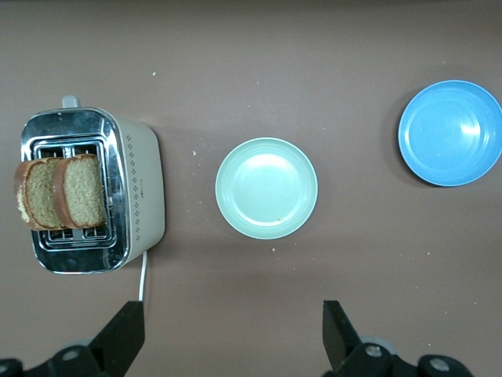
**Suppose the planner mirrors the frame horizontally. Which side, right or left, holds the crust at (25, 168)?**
Right.

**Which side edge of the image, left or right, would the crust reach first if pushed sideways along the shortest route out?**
Left.

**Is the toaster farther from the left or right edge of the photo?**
Right.

